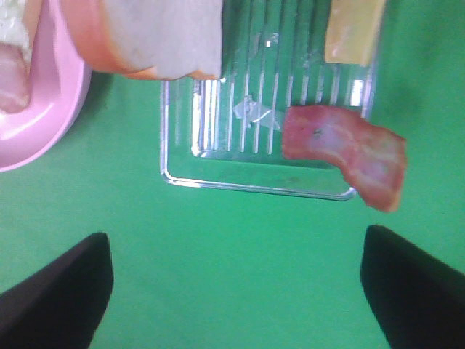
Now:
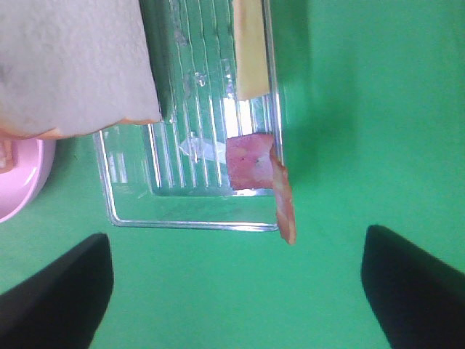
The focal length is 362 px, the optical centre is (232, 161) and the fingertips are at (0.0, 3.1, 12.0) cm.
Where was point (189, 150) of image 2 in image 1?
[244, 114]
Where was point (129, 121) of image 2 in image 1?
[201, 73]
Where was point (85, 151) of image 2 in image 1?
[118, 100]
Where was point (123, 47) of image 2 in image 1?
out of view
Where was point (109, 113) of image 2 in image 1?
[190, 61]
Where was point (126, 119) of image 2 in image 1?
[199, 70]
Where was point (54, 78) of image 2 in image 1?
[162, 8]
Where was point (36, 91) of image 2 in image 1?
[147, 19]
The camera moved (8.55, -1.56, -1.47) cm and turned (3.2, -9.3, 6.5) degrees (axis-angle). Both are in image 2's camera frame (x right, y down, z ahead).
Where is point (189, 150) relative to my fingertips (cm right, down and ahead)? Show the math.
In image 1: (244, 114)
Lens distortion: small
Without the rotation = (244, 114) rotated by (-3.2, 9.3, -6.5) degrees = (299, 129)
Parallax in x = 299 - 189 = 110 px
Pixels from centre = 299 - 232 = 67 px
Depth = (focal length · move right - pixels from centre · move ahead) / parallax = (362 · 8.55 - 67 · (-1.47)) / 110 = (3095.1 - (-98.49)) / 110 = 3193.59 / 110 = 29.0 cm
Right of the camera = (x - centre x) · depth / focal length = (189 - 232) · 29.0 / 362 = -3.4 cm
Down from the camera = (y - centre y) · depth / focal length = (150 - 161) · 29.0 / 362 = -0.9 cm
Offset = (right, down, depth) - fingertips = (-3.4, -0.9, 29.0) - (0.0, 3.1, 12.0) = (-3.4, -4.0, 17.0) cm
Would the fingertips close on that exact spot? no
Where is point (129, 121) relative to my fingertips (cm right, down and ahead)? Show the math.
In image 1: (201, 73)
Lens distortion: small
Without the rotation = (201, 73) rotated by (-3.2, 9.3, -6.5) degrees = (251, 95)
Parallax in x = 251 - 129 = 122 px
Pixels from centre = 251 - 232 = 19 px
Depth = (focal length · move right - pixels from centre · move ahead) / parallax = (362 · 8.55 - 19 · (-1.47)) / 122 = (3095.1 - (-27.93)) / 122 = 3123.03 / 122 = 25.6 cm
Right of the camera = (x - centre x) · depth / focal length = (129 - 232) · 25.6 / 362 = -7.3 cm
Down from the camera = (y - centre y) · depth / focal length = (121 - 161) · 25.6 / 362 = -2.8 cm
Offset = (right, down, depth) - fingertips = (-7.3, -2.8, 25.6) - (0.0, 3.1, 12.0) = (-7.3, -5.9, 13.6) cm
Would the fingertips close on that exact spot? no
